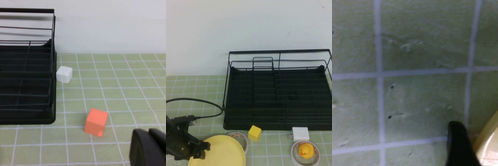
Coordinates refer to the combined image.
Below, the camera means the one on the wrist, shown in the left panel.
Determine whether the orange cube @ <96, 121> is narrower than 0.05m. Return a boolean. True
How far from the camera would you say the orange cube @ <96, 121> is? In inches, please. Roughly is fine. Roughly 15in
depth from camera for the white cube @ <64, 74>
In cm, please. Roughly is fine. Roughly 51cm
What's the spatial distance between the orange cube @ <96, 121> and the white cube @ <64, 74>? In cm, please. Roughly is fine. Roughly 17cm
